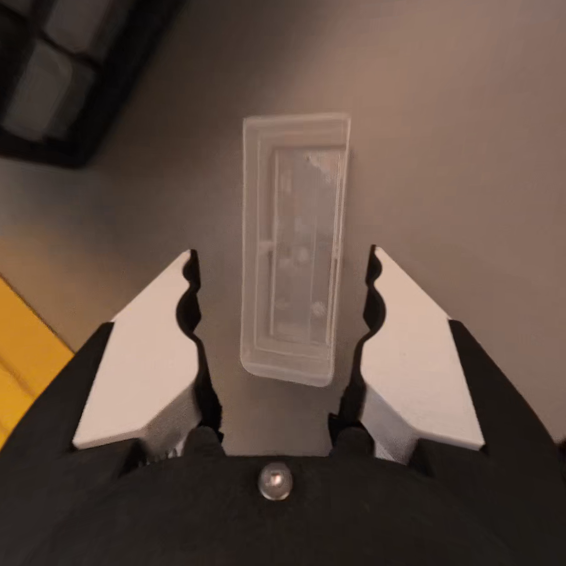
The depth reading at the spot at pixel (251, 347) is 8.8 inches.
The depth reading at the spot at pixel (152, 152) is 8.4 inches.
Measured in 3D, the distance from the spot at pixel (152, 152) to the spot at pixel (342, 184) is 5.5 inches.
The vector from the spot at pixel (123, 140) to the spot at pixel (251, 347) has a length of 7.1 inches.
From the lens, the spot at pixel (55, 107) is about 7.0 inches away.
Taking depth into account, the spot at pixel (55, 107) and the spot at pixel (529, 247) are 11.3 inches apart.
